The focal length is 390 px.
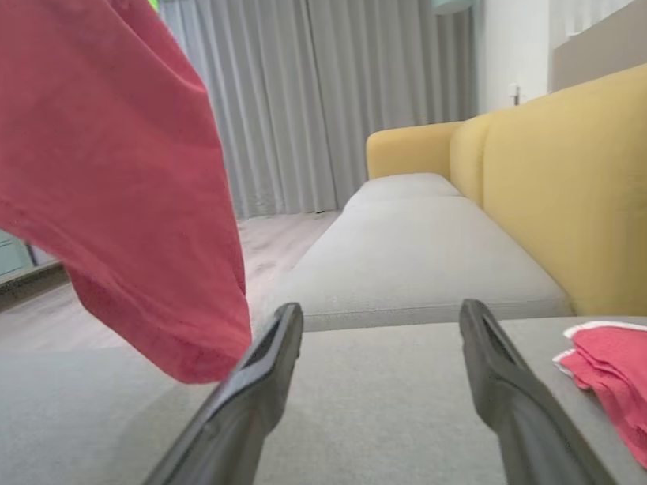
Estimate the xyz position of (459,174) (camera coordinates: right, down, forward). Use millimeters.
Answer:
(745, -373, 2105)

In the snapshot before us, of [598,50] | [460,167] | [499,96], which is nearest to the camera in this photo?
[598,50]

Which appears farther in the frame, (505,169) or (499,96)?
(499,96)

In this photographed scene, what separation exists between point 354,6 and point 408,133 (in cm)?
145.1

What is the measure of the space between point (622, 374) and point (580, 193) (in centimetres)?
44.2

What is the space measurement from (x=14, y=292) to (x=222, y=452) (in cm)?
301.4

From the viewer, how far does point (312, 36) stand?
11.869 ft

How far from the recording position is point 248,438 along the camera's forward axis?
0.232 ft

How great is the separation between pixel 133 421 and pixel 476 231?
2.723ft

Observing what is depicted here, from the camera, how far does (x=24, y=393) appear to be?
44.7cm

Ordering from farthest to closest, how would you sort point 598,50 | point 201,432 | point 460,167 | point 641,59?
point 460,167 → point 598,50 → point 641,59 → point 201,432

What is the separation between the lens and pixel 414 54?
346.9cm

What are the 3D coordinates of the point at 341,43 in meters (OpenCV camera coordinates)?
(0.170, -1.731, 3.577)

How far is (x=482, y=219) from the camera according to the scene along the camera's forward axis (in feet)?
3.635

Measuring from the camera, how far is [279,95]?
12.473 feet

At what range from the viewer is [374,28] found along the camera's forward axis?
349.3 centimetres

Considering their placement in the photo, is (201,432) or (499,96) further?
(499,96)

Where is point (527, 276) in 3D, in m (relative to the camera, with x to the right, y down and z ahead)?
(0.361, 0.058, 0.649)

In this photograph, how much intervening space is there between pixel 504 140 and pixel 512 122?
0.217 ft

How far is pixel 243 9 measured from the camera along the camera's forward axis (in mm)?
3694

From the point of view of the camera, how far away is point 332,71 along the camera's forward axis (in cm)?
364.7

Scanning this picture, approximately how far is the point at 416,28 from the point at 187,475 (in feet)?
12.903

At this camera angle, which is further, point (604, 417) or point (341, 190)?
point (341, 190)
